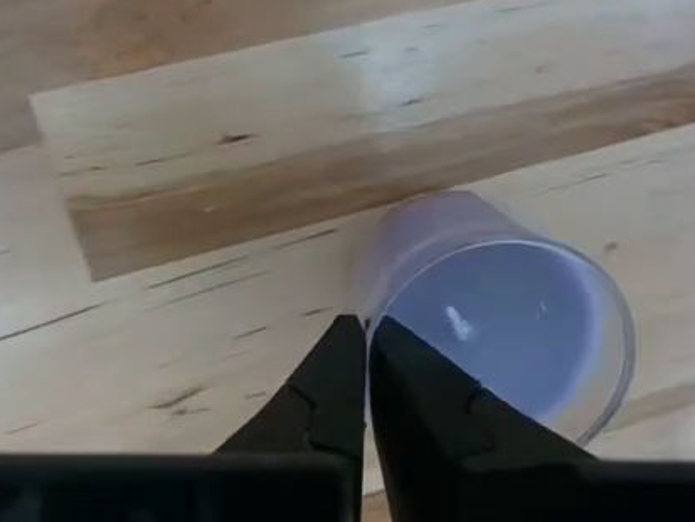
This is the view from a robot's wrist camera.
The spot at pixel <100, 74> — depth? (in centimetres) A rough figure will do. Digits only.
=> 11
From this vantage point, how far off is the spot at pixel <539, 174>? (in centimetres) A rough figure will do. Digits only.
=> 16
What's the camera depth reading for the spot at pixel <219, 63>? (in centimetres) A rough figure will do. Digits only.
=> 12
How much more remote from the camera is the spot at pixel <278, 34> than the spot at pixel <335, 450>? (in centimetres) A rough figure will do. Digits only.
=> 6
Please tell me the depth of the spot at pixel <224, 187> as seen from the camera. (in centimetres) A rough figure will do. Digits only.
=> 13
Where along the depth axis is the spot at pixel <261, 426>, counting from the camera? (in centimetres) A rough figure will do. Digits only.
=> 6
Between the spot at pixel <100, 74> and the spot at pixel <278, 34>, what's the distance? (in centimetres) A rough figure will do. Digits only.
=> 4
